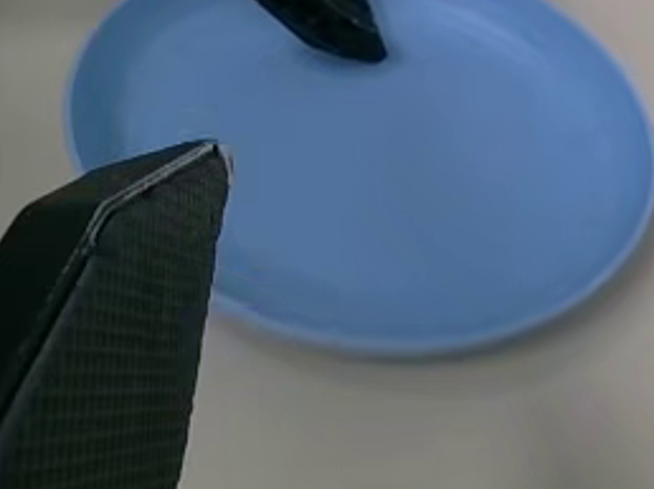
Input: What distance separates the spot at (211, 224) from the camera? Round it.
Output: 10 centimetres
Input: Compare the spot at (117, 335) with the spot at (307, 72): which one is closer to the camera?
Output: The spot at (117, 335)
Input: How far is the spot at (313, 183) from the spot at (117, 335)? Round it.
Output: 26 centimetres
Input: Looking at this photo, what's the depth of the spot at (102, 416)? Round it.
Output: 7 centimetres
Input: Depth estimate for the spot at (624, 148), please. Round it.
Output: 33 centimetres
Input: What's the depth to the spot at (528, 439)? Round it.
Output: 28 centimetres
